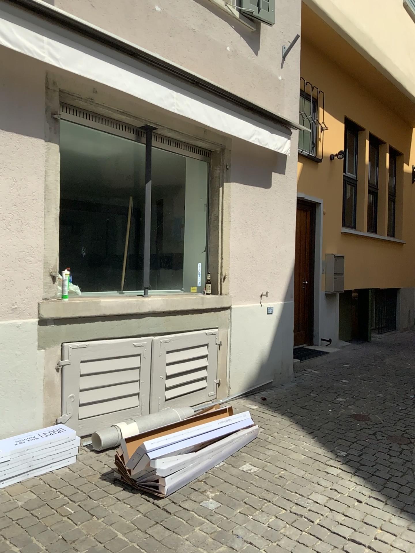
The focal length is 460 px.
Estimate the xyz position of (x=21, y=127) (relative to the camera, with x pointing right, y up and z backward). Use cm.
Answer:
(-127, 101, -315)

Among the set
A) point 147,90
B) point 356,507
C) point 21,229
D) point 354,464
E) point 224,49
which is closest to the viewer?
point 356,507

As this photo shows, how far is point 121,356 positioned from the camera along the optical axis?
3832 mm

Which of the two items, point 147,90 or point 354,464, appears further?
point 147,90

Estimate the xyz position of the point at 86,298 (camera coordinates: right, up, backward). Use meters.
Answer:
(-0.97, -0.18, -3.66)

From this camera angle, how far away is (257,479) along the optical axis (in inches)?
124

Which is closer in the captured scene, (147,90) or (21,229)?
(21,229)

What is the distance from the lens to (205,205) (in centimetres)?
486

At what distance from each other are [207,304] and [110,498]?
220 cm

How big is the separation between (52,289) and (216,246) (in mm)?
1953

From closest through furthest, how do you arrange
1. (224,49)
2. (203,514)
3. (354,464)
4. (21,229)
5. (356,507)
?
(203,514), (356,507), (21,229), (354,464), (224,49)

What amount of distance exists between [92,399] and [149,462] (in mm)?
918

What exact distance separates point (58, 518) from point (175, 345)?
1.93 meters

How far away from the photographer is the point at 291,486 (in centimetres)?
308

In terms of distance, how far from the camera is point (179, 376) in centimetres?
437

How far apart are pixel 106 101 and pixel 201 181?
4.79 feet

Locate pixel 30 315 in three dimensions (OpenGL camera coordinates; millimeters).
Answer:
(-1239, -282, -3211)

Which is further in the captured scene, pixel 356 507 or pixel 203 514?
pixel 356 507

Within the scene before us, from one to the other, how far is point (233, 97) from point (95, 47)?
5.58 feet

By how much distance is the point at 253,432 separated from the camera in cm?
382

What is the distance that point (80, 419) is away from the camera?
355cm

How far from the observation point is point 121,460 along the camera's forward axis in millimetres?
3039

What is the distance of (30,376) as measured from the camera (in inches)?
127
